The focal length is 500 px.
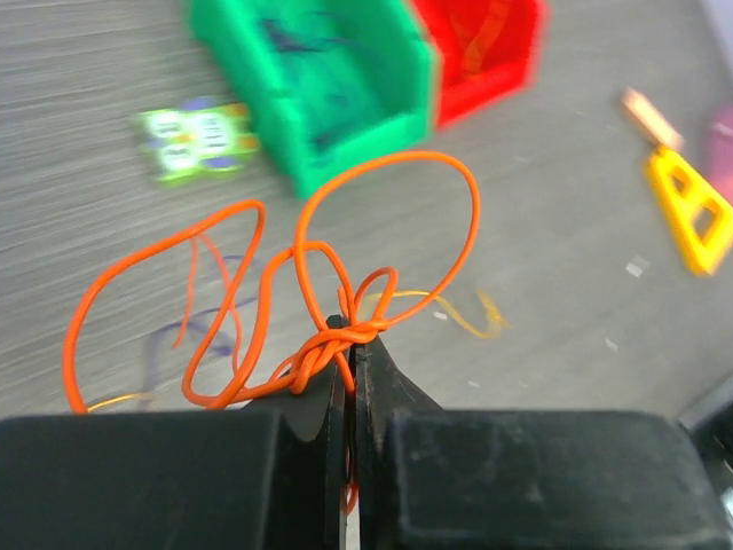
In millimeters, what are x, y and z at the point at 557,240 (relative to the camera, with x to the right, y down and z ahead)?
(178, -33, 461)

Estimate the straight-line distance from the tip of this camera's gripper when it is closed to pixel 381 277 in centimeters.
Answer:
23.8

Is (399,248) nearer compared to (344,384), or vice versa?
(344,384)

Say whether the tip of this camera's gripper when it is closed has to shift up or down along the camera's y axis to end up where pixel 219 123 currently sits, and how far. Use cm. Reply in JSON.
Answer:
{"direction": "up", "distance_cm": 12.3}

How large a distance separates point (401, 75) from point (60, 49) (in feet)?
0.76

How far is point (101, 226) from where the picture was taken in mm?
316

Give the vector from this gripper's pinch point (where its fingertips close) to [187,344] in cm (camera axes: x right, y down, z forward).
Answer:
(-11.4, 2.7, 17.6)

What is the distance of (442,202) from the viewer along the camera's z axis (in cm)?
41.9

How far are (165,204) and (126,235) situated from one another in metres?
0.03

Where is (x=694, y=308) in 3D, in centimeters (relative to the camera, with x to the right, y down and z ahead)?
(34.6, 3.6, 51.9)

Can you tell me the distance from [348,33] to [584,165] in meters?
0.26

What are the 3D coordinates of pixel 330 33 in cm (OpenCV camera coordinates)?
(-2.9, -19.4, 39.6)

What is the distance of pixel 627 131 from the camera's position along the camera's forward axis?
1.704 feet

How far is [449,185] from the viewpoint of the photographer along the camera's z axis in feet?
1.39

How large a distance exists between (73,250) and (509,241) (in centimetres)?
33.7

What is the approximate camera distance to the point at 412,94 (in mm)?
363

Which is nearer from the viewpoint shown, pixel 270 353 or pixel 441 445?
pixel 441 445

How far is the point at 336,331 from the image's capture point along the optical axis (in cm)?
13.2

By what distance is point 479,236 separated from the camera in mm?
428

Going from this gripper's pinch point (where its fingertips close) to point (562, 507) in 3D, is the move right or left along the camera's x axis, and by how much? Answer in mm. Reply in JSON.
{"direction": "right", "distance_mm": 16}

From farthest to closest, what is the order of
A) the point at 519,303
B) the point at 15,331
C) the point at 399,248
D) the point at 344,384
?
the point at 519,303 → the point at 399,248 → the point at 15,331 → the point at 344,384

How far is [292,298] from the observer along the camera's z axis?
1.170ft

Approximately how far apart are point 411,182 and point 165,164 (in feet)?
0.63

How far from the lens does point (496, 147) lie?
45.0cm

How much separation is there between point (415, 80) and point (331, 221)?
0.390ft

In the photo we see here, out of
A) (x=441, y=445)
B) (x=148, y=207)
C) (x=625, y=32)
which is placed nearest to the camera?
(x=441, y=445)

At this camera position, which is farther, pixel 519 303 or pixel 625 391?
pixel 625 391
